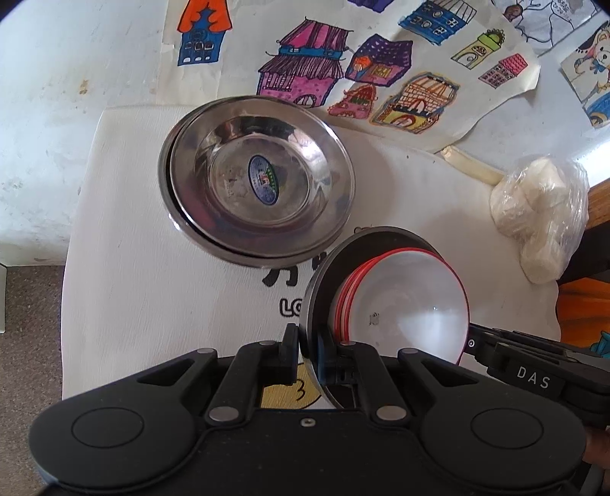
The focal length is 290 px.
(1) Compute the depth of pixel [534, 150] in camera coordinates. (Unit: centimetres) Format: JSON
Solution: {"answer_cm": 35.1}
(2) Compute the depth of pixel [318, 311] in camera coordinates. (Unit: centimetres) Format: JSON
Solution: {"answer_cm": 14.5}
(3) Compute the depth of pixel [122, 203] in camera coordinates. (Unit: centimetres) Format: JSON
Solution: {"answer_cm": 19.7}
(4) Compute the depth of pixel [90, 342] in camera coordinates. (Unit: centimetres) Format: JSON
Solution: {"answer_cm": 16.3}
(5) Compute the depth of pixel [376, 356] in camera coordinates. (Unit: centimetres) Format: JSON
Solution: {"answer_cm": 9.2}
(6) Compute the depth of pixel [503, 307] in camera coordinates. (Unit: centimetres) Format: JSON
Solution: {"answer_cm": 34.5}
